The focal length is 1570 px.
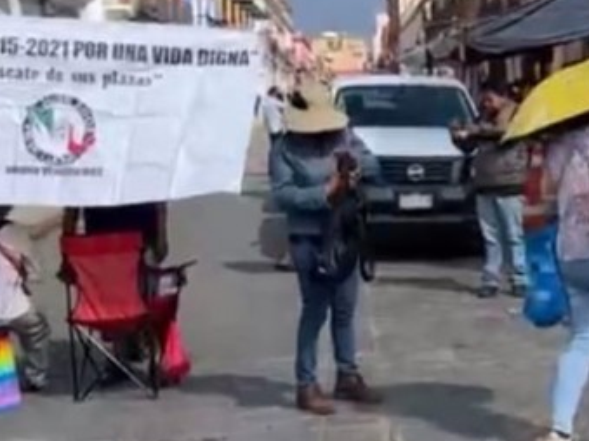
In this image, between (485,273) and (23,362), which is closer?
(23,362)

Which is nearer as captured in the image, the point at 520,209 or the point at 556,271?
the point at 556,271

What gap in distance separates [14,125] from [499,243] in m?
5.04

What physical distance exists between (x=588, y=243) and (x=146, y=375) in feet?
10.4

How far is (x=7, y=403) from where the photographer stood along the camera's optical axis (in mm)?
8429

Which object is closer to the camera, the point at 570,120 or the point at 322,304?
the point at 570,120

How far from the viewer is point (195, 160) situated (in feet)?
27.6

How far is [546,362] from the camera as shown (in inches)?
366

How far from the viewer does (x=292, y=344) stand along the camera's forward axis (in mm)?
10229

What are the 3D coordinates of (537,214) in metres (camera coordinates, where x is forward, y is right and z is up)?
(9.25, 1.43, 0.04)

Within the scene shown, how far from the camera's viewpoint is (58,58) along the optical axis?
329 inches

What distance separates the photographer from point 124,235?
27.9 ft

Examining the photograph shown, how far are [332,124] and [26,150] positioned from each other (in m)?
1.68

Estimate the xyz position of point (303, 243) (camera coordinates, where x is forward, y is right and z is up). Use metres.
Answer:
(7.84, 0.04, -0.12)

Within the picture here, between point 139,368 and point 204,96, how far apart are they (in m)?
1.69

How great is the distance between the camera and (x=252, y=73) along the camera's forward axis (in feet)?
27.8

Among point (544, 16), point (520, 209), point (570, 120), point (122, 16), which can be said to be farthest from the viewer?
point (122, 16)

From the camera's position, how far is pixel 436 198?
1488 centimetres

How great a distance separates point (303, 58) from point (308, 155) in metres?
59.9

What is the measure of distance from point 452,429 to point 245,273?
6847 mm

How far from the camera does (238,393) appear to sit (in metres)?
8.62

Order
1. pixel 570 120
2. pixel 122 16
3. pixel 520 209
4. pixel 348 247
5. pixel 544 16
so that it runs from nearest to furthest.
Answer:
1. pixel 570 120
2. pixel 348 247
3. pixel 520 209
4. pixel 544 16
5. pixel 122 16

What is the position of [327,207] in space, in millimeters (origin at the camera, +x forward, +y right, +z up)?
(7800, 164, 65)
